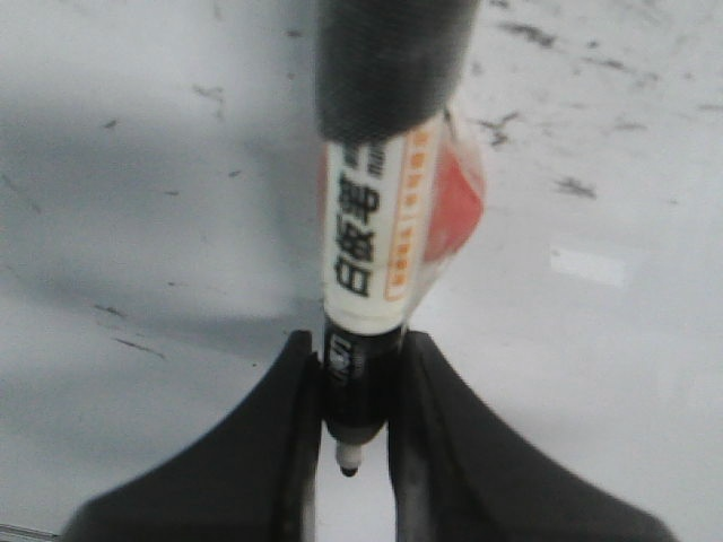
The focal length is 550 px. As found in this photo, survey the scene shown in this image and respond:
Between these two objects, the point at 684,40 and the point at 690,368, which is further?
the point at 690,368

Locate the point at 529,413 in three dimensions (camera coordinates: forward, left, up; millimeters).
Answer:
(154, -46, -46)

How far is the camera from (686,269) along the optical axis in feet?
0.372

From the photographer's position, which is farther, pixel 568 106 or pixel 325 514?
pixel 325 514

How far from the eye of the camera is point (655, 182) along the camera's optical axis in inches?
3.96

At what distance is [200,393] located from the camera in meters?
0.159

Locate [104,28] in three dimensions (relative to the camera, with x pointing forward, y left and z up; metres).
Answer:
(0.093, 0.043, 0.036)

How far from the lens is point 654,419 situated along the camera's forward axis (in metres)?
0.151

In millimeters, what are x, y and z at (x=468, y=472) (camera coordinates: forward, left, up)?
(69, -13, -28)

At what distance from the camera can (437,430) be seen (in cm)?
8.1

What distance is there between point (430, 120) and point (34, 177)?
8.6cm

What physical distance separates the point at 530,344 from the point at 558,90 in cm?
6.5

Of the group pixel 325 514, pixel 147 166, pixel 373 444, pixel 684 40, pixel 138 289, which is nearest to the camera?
pixel 684 40

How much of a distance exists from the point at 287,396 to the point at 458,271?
4.8 centimetres

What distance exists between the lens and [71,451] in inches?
7.54

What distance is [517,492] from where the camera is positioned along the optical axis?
0.065 m

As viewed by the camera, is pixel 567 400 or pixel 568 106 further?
pixel 567 400

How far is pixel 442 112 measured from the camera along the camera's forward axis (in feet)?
0.252

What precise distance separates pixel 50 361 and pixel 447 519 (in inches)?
5.26

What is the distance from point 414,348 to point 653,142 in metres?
0.056

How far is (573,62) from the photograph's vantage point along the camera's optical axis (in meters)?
0.088

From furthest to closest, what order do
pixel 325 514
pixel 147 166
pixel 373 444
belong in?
pixel 325 514
pixel 373 444
pixel 147 166
